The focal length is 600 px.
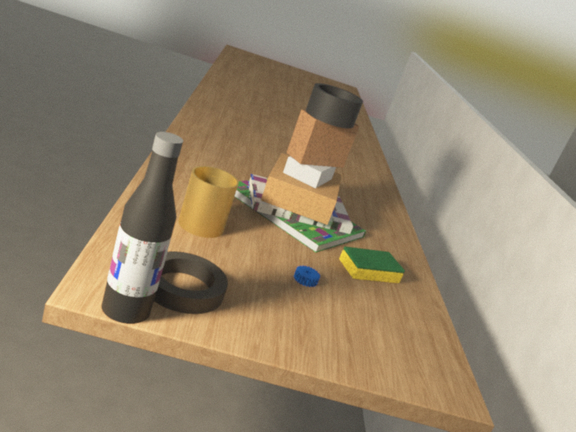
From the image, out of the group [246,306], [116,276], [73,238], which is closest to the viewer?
[116,276]

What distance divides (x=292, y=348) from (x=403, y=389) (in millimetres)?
153

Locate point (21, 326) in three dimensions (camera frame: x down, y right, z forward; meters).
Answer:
(0.301, -0.725, 1.648)

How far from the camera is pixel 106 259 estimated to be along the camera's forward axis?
828mm

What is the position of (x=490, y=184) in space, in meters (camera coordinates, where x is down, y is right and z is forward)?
(-0.072, 0.466, 1.390)

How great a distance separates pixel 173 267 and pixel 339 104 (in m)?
0.407

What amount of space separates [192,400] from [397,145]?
1.224m

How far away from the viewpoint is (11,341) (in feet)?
5.203

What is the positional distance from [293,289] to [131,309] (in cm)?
28.0

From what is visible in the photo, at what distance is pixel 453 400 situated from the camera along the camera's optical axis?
79.4cm

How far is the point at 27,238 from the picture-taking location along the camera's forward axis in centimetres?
202.5

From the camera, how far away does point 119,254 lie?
691 millimetres

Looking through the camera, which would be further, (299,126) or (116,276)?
(299,126)

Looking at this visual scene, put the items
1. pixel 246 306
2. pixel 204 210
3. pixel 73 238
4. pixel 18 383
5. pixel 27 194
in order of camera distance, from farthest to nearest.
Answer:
pixel 27 194
pixel 73 238
pixel 18 383
pixel 204 210
pixel 246 306

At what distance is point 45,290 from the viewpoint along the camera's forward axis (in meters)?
1.815

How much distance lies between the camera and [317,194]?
107.3 centimetres

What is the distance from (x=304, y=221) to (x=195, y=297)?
0.380m

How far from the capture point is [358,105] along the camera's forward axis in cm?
105.4

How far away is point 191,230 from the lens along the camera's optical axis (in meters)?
0.967

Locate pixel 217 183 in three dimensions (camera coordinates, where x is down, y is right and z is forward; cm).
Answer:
(-5.4, -11.7, 101.0)

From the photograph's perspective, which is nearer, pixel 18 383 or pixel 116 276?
pixel 116 276

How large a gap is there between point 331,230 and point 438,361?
0.341 metres

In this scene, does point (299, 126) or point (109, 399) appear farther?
point (109, 399)
